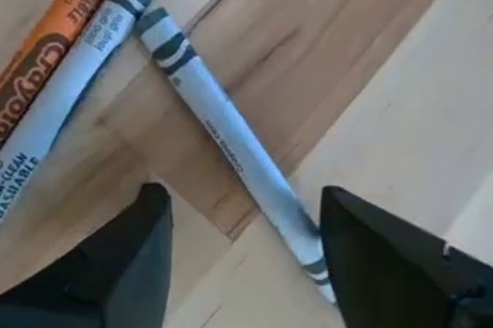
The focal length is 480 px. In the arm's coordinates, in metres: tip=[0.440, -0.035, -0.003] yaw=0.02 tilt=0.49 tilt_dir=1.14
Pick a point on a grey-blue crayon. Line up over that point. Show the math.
Grey-blue crayon: at (220, 140)
Where the gripper would land: (248, 204)
Gap right in the image ≈ -0.007 m
Gap up in the image ≈ 0.015 m
Image right, in the arm's axes = (cos(yaw), sin(yaw)) = (cos(0.02), sin(0.02)) = (1.000, 0.020)
Image up, in the arm's axes = (-sin(yaw), cos(yaw)) = (-0.020, 1.000)
Move = gap right × image right + gap up × image up = -0.007 × (1.000, 0.020) + 0.015 × (-0.020, 1.000) = (-0.007, 0.015) m
Goal = tip + move = (0.440, -0.035) + (-0.007, 0.015) = (0.433, -0.020) m
Length of the move = √((-0.007)² + 0.015²) = 0.017 m
Lined up to begin with (within 0.02 m)? 0.017 < 0.02, so yes
